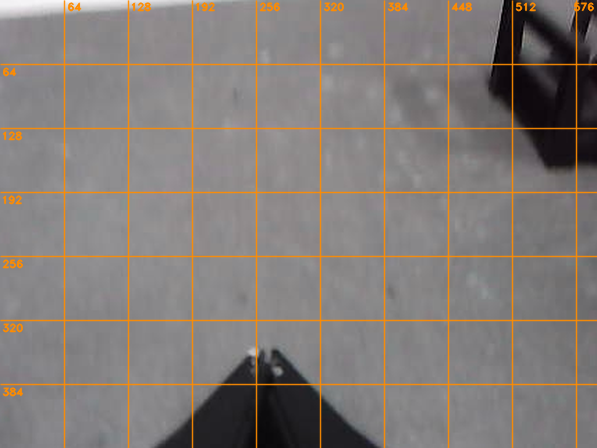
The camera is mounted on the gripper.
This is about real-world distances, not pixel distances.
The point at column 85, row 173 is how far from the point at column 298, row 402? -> The Euclidean distance from the point at column 298, row 402 to the point at column 85, row 173 measures 340 millimeters.
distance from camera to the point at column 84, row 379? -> The point at column 84, row 379 lies at roughly 268 millimeters from the camera.
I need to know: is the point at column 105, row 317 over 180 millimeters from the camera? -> yes
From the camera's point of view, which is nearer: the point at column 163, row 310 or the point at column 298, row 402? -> Of the two, the point at column 163, row 310 and the point at column 298, row 402, the one nearest the camera is the point at column 298, row 402.
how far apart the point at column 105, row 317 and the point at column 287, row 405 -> A straight line from the point at column 105, row 317 to the point at column 287, row 405 would be 216 millimeters long.
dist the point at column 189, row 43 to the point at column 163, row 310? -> The 3D distance between the point at column 189, row 43 and the point at column 163, row 310 comes to 362 millimeters.
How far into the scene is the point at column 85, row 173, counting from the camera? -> Relative to the camera, the point at column 85, row 173 sits at a depth of 408 millimeters.
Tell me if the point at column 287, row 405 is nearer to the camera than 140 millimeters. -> yes
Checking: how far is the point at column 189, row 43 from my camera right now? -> The point at column 189, row 43 sits 594 millimeters from the camera.
